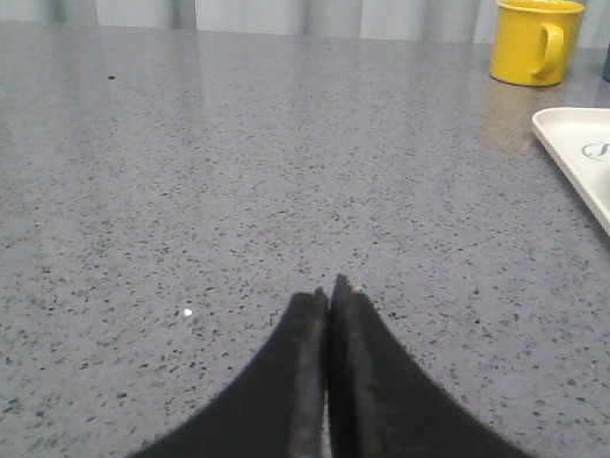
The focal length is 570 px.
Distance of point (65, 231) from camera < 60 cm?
Yep
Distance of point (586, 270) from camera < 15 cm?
Nope
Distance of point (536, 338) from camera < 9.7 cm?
Nope
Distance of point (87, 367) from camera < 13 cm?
Nope
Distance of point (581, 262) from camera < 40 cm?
Yep
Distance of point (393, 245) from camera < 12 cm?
Nope
